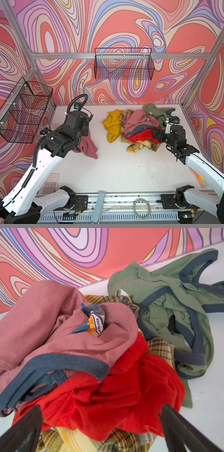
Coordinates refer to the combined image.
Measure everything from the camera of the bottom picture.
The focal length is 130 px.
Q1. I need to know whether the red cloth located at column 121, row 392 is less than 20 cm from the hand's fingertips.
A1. Yep

